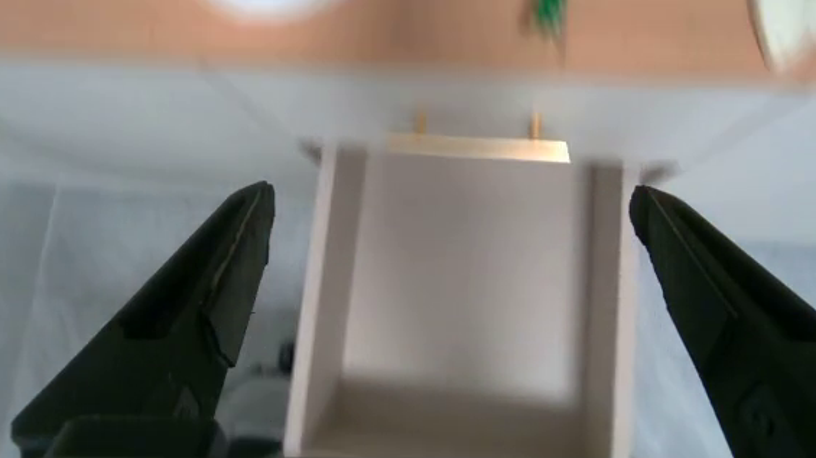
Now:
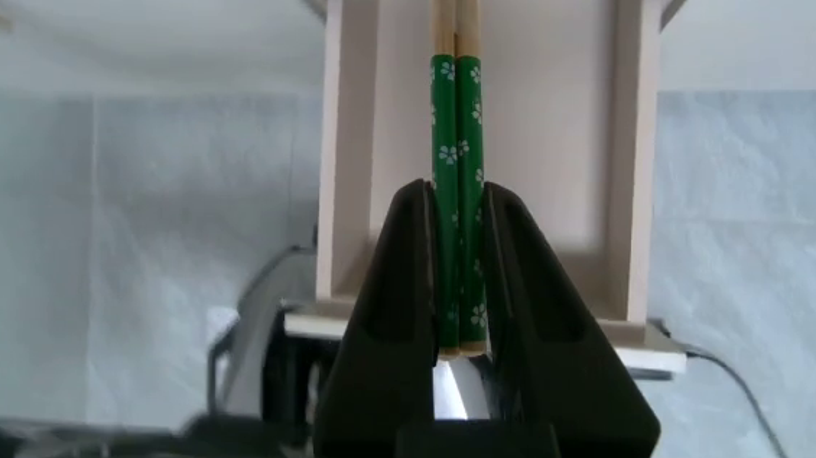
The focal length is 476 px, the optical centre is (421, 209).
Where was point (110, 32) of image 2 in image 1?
[92, 150]
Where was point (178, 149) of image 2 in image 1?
[140, 244]
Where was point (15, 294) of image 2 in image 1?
out of view
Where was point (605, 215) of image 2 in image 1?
[582, 369]
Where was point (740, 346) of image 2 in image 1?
out of view
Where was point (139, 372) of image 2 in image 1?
out of view
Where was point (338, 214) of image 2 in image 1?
[314, 362]
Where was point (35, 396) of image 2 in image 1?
out of view
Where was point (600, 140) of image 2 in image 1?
[577, 294]
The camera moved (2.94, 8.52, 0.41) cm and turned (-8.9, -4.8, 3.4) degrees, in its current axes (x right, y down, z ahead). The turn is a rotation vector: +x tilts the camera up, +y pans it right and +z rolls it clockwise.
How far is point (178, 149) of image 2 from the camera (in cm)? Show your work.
Same point in image 1: (140, 244)
Lens distortion: small
Without the rotation = (140, 244) rotated by (8.9, 4.8, -3.4) degrees = (192, 185)
Disparity in y = 185 - 149 = 36 px
Pixels from centre = 185 - 209 = -24 px
Depth = (focal length · move down - pixels from centre · move ahead) / disparity = (476 · 8.52 - (-24) · 0.41) / 36 = (4055.52 - (-9.84)) / 36 = 4065.36 / 36 = 112.9 cm
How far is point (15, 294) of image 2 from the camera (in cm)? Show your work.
Same point in image 1: out of view, so can't triangulate
Estimated depth ≈ 105.5 cm
